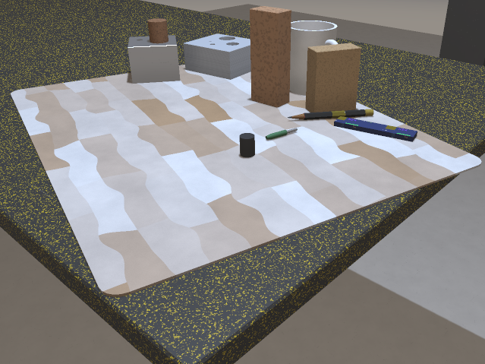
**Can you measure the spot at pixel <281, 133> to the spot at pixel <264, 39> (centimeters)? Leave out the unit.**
15.1

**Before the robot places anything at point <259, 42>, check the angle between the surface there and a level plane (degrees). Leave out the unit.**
90

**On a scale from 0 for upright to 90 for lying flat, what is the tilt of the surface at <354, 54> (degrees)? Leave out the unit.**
0

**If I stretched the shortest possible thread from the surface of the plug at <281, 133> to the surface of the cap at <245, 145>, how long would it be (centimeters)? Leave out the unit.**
3.6

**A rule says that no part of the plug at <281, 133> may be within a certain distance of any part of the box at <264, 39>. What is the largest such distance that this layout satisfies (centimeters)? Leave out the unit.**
8.9

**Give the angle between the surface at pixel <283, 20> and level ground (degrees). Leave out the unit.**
90

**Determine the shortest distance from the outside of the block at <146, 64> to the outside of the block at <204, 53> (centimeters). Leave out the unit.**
1.3

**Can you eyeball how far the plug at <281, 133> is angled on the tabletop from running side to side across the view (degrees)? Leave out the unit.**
32

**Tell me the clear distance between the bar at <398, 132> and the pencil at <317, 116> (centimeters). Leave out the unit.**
0.6

